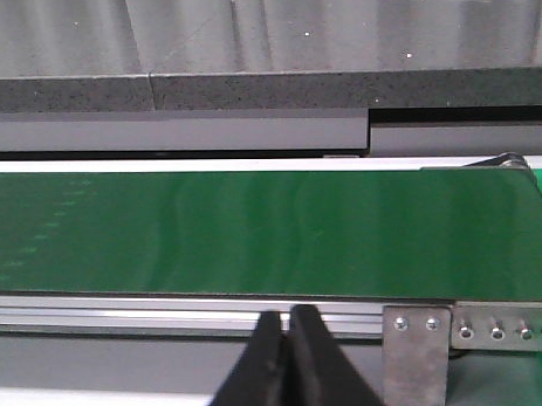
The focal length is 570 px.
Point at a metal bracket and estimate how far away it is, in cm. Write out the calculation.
Location: (416, 330)
Endpoints: (383, 356), (447, 356)
Size in pixels = 447 − 383 = 64 px
Physical size ≈ 3.3 cm
Depth = focal length × physical size ÷ size in pixels = 570 × 3.3 ÷ 64 = 29.4 cm
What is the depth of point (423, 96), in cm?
56.4
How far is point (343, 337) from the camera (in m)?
0.305
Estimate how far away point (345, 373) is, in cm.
8.6
